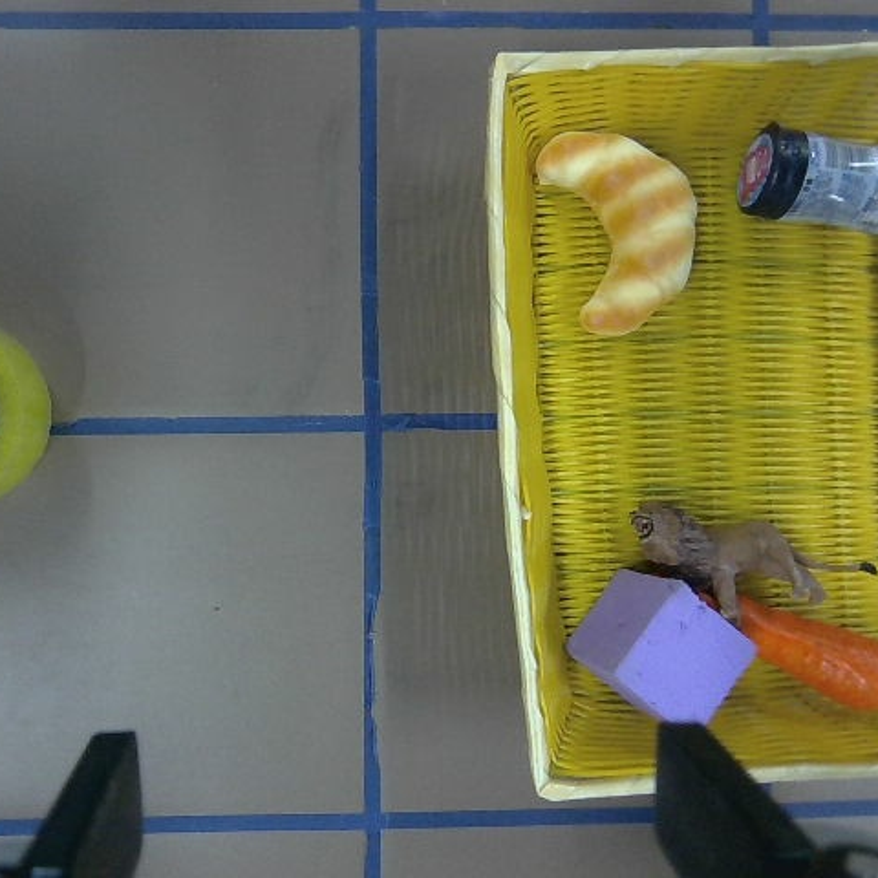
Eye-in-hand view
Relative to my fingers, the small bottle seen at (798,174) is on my right.
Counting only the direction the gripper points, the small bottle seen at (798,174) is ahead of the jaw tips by 30.9 centimeters.
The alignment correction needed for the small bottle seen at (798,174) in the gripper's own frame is 23.4 centimeters to the right and 16.8 centimeters up.
